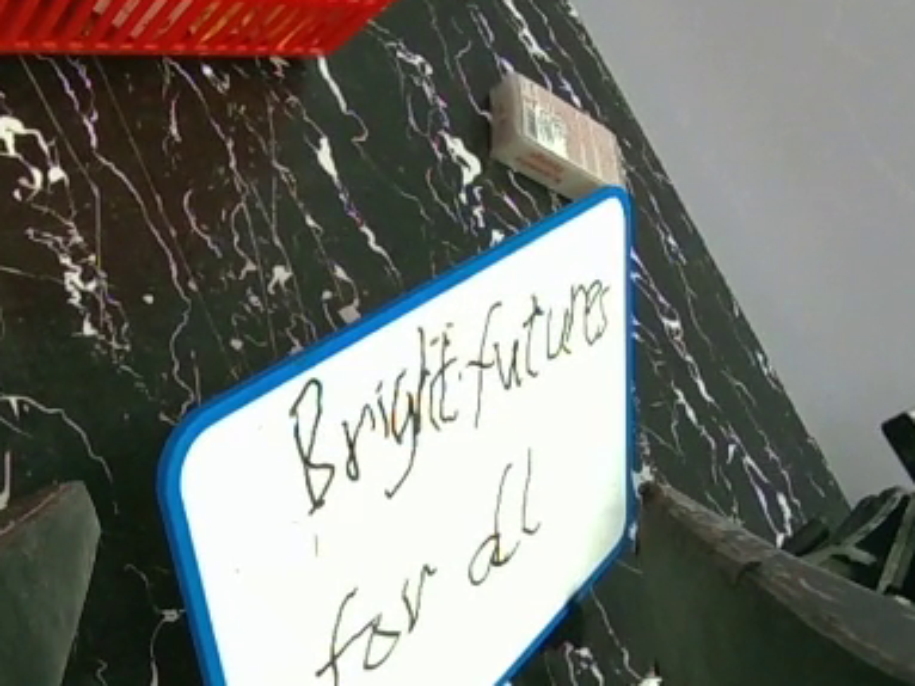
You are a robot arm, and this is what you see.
**Does reaching the whiteboard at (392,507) mean moving the hand left or right? Reply in plain English.**
Pretty sure it's right.

**How much does the wrist need to advance for the fingertips to be even with the whiteboard? [centimeters] Reply in plain English.**
That'd be 10.8 cm.

